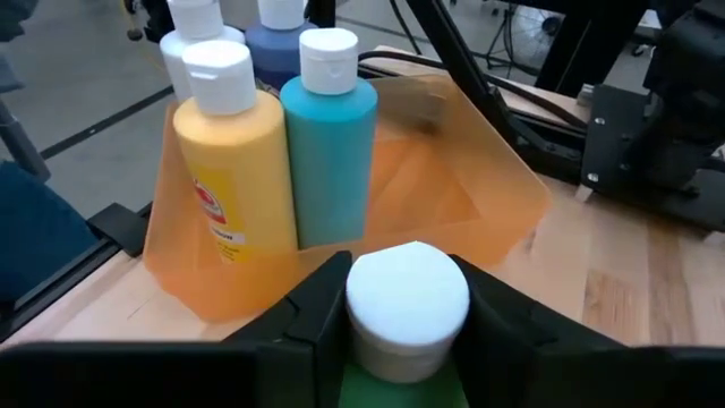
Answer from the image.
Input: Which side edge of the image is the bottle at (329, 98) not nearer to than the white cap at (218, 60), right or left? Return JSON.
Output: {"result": "left"}
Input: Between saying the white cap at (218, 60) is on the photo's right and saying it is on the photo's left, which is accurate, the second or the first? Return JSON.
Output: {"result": "the second"}
